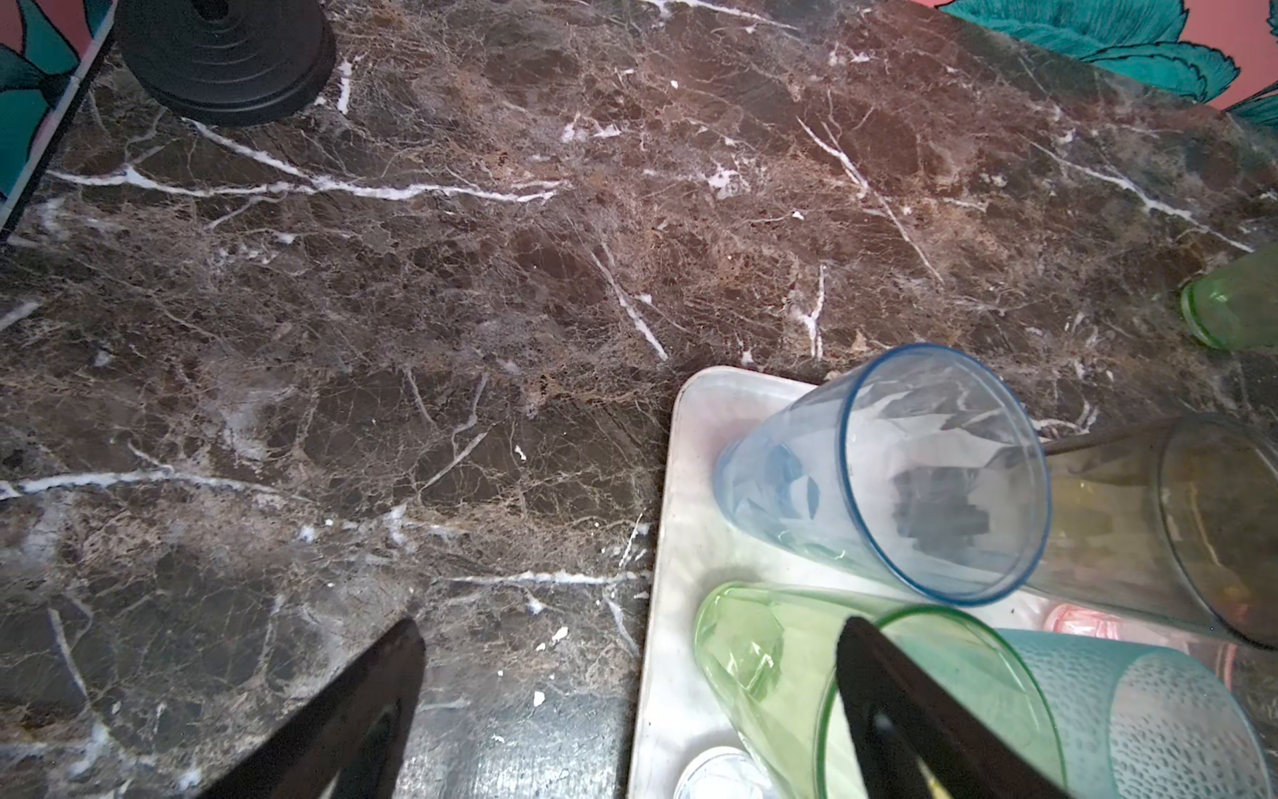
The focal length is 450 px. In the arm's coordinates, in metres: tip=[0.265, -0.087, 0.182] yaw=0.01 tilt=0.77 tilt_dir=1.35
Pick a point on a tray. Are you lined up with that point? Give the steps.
Tray: at (707, 553)
Spot straight below the gripper: (563, 569)
Gap right in the image ≈ 0.085 m
Gap up in the image ≈ 0.006 m
Image right, in the arm's axes = (cos(yaw), sin(yaw)) = (cos(0.01), sin(0.01)) = (1.000, 0.010)
Image up, in the arm's axes = (-sin(yaw), cos(yaw)) = (-0.010, 1.000)
Move = gap right · image right + gap up · image up = 0.085 · (1.000, 0.010) + 0.006 · (-0.010, 1.000) = (0.085, 0.007) m
Target = tip + move = (0.265, -0.087) + (0.085, 0.007) = (0.350, -0.080) m
Length of the move = √(0.085² + 0.007²) = 0.085 m
Lined up (within 0.02 m)? 0.085 ≥ 0.02, so no
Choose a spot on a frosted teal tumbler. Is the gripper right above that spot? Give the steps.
Frosted teal tumbler: at (1155, 730)
Spot straight below the gripper: (563, 569)
Gap right in the image ≈ 0.215 m
Gap up in the image ≈ -0.050 m
Image right, in the arm's axes = (cos(yaw), sin(yaw)) = (cos(0.01), sin(0.01)) = (1.000, 0.010)
Image up, in the arm's axes = (-sin(yaw), cos(yaw)) = (-0.010, 1.000)
Move = gap right · image right + gap up · image up = 0.215 · (1.000, 0.010) + (-0.050) · (-0.010, 1.000) = (0.215, -0.048) m
Target = tip + move = (0.265, -0.087) + (0.215, -0.048) = (0.480, -0.135) m
Length of the move = √(0.215² + (-0.048)²) = 0.220 m
Lined up (within 0.02 m)? 0.220 ≥ 0.02, so no
